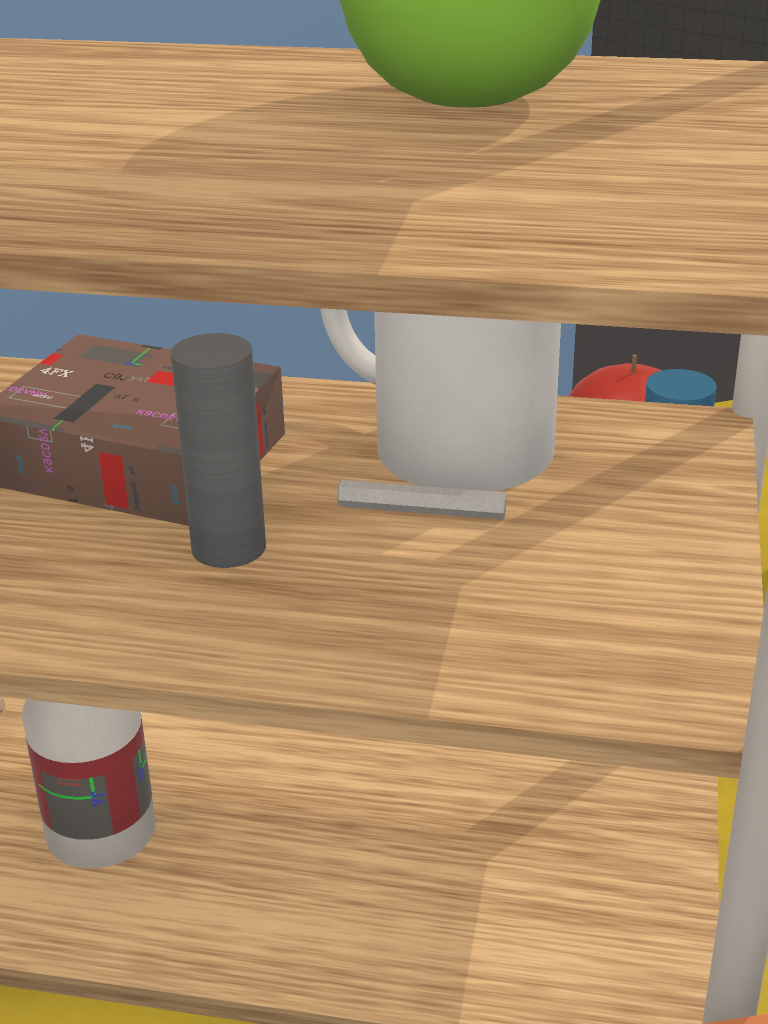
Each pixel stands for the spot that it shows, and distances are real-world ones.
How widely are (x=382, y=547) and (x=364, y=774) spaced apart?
139mm

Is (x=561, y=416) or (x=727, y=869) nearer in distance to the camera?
(x=727, y=869)

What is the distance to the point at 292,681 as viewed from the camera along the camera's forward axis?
42.6 centimetres

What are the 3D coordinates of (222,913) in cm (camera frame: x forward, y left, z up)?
(52.6, 5.9, -14.6)

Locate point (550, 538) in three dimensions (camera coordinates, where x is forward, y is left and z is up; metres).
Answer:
(0.489, -0.056, -0.009)

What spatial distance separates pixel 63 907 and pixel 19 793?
0.067 m

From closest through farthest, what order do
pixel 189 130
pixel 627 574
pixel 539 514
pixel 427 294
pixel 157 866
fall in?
pixel 427 294
pixel 189 130
pixel 627 574
pixel 539 514
pixel 157 866

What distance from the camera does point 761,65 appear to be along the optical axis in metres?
0.492

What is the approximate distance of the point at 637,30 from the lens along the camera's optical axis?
389.7 centimetres

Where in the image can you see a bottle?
(90, 781)

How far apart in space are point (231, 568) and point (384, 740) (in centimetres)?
15.8

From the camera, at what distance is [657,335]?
8.269 ft

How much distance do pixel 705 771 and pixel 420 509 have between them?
0.478 ft

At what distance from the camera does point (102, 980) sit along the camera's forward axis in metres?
0.501

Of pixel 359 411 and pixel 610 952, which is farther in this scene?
pixel 359 411

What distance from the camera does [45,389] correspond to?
52.5cm

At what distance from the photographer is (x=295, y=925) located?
1.707 feet

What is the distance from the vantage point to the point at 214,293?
13.86 inches
